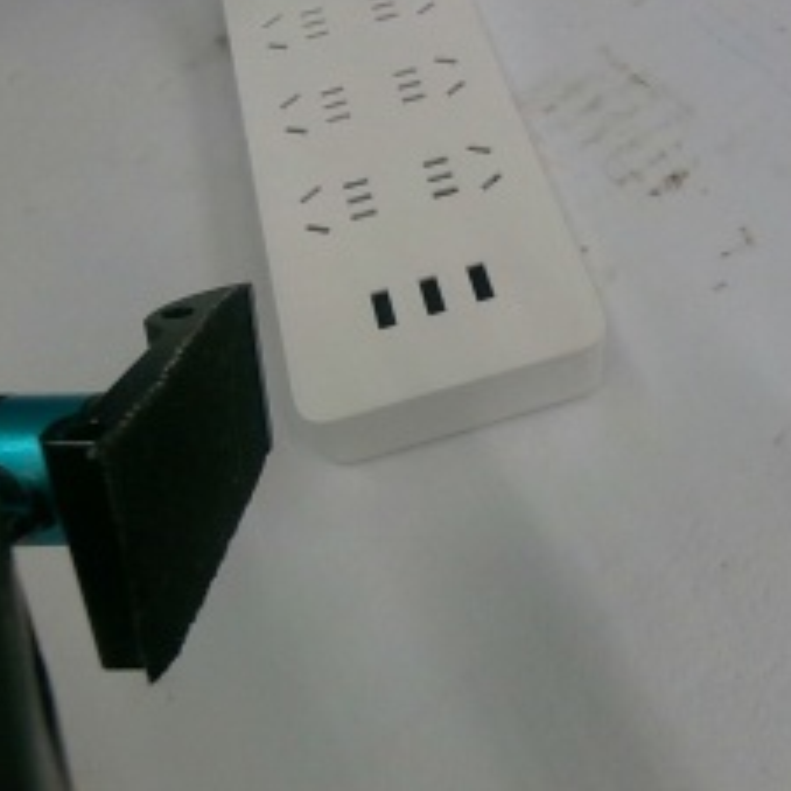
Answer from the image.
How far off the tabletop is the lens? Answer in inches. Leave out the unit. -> 8.0
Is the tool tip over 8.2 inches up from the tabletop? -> Nope.
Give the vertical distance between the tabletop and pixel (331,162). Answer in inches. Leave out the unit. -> 1.2
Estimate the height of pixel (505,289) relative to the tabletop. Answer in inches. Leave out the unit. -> 1.2
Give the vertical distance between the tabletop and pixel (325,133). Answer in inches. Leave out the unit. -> 1.2
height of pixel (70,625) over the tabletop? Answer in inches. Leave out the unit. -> 0.0
